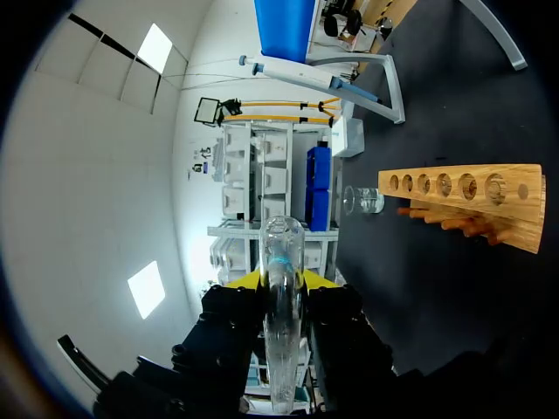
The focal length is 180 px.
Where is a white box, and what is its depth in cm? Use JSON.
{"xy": [274, 176], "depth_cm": 173.8}
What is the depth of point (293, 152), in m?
2.30
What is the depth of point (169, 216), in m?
2.35
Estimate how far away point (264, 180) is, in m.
1.72
